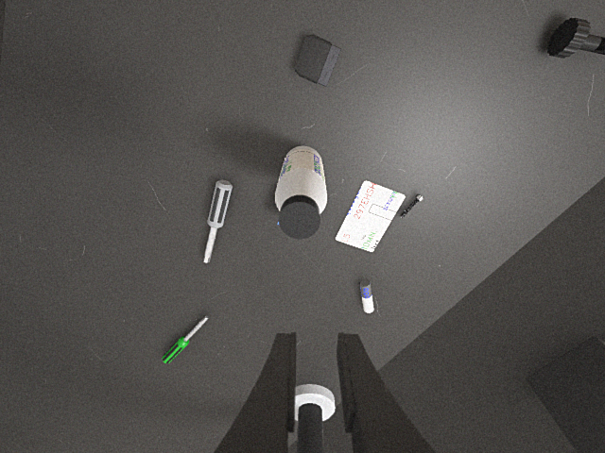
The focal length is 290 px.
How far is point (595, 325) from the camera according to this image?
1.71m

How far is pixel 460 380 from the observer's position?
198.2 centimetres

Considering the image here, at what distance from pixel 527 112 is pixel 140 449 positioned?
36.22 inches

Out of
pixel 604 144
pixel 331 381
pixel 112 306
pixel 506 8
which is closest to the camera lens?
pixel 506 8

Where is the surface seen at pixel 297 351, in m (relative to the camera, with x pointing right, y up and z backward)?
(-0.009, -0.207, -0.477)

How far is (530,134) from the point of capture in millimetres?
307

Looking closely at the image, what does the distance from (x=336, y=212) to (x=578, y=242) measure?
1.73 m

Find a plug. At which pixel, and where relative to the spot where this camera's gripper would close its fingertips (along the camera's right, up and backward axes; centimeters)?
(317,59), offset (0.8, 20.3, -15.0)

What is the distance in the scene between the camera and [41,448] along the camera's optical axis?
0.65 metres

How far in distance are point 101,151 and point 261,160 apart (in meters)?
0.18

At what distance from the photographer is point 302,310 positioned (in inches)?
17.03

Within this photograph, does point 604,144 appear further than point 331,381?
No

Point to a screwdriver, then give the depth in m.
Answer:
(217, 212), 0.336 m

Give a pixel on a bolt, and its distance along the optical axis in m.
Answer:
[412,205], 0.341 m

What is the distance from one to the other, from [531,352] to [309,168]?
2.31 m

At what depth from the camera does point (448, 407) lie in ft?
6.99

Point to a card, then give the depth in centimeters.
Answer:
[370,216], 35.5 centimeters

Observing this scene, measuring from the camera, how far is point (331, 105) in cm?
29.7

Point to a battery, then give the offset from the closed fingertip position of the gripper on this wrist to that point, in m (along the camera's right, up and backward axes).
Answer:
(367, 295), offset (0.084, -0.048, -0.280)

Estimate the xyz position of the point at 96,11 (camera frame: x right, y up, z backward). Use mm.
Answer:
(-188, 196, -263)

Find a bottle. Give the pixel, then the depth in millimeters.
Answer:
[301, 192], 215 millimeters

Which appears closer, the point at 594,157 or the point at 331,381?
the point at 594,157

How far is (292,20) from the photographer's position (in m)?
0.26
